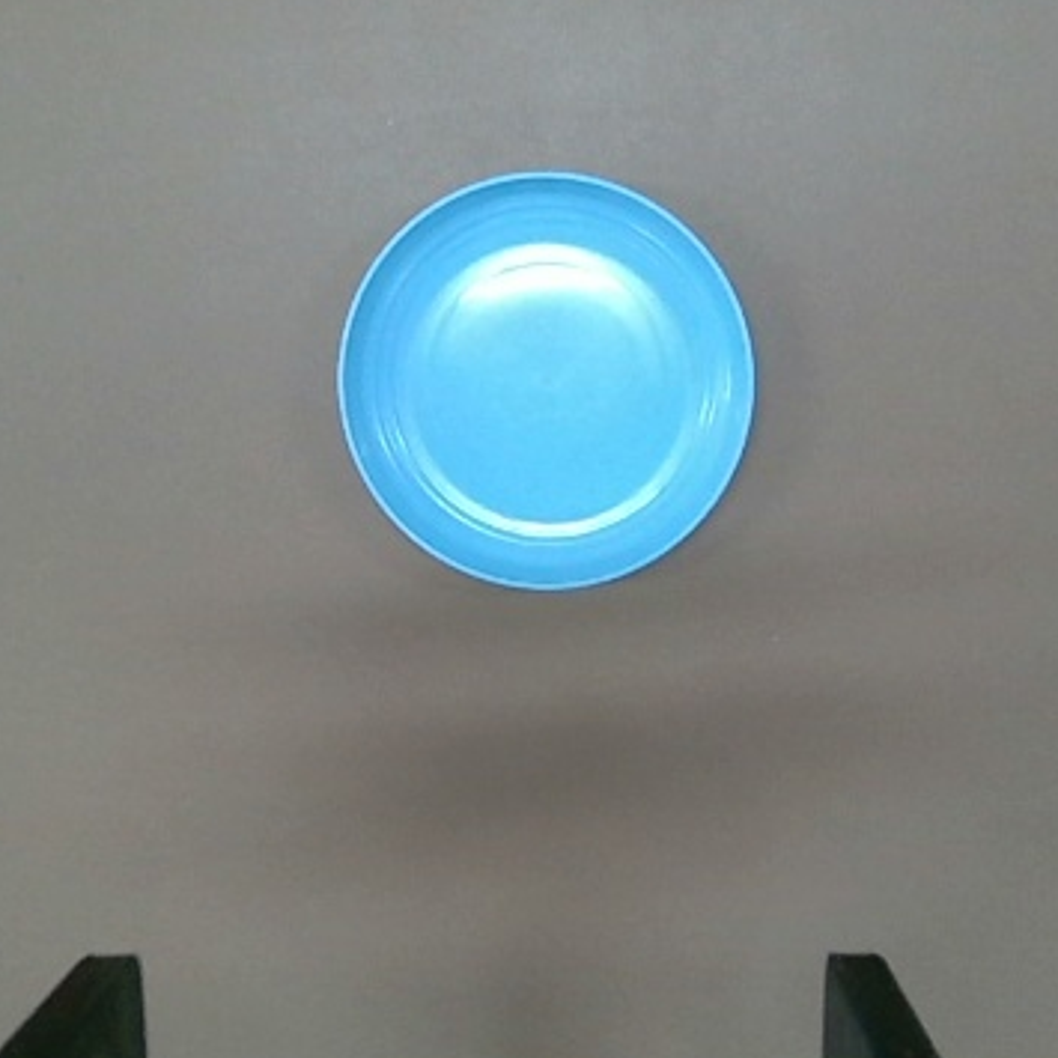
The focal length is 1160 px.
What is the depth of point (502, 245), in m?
0.554
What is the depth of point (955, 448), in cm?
57.3
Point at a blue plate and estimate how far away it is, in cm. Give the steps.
Location: (546, 382)
Opposite edges: (335, 382), (755, 382)
Size in pixels = 755 − 335 = 420 px
True size ≈ 20.0 cm
Depth = focal length × true size ÷ size in pixels = 1160 × 20.0 ÷ 420 = 55.2 cm
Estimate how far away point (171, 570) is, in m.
0.597
